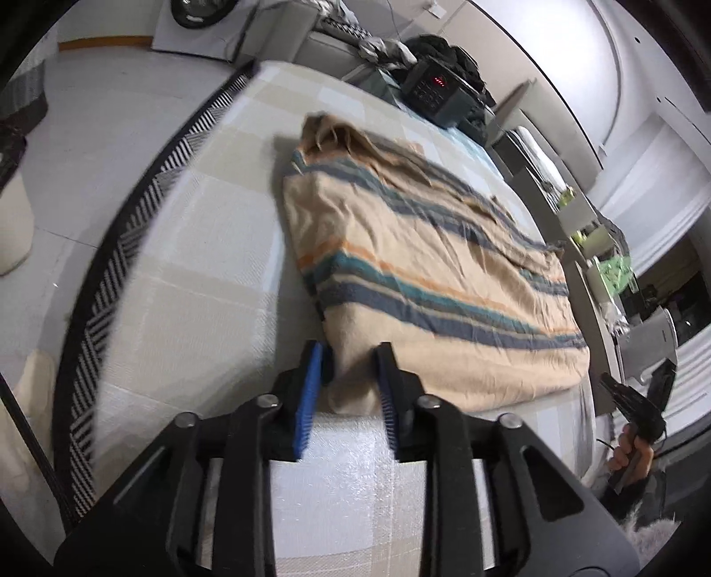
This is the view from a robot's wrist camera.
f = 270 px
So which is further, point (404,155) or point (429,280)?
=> point (404,155)
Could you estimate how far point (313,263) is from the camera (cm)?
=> roughly 17.3 cm
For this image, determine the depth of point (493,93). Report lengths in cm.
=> roughly 199.6 cm
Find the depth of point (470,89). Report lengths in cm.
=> roughly 80.5 cm
